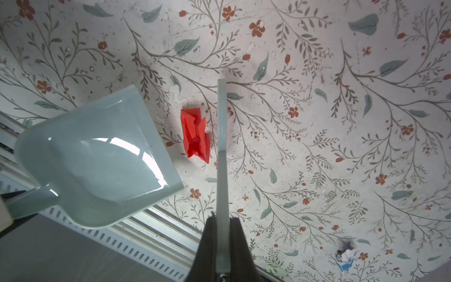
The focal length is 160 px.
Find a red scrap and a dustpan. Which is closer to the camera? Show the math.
Red scrap: at (195, 134), depth: about 21.4 cm
Dustpan: at (98, 159), depth: about 19.0 cm
Depths: 19.0 < 21.4
Answer: dustpan
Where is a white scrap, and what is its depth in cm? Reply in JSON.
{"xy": [347, 259], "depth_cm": 27.6}
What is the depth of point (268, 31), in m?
0.180
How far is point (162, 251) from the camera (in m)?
0.292
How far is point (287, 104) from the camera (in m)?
0.207
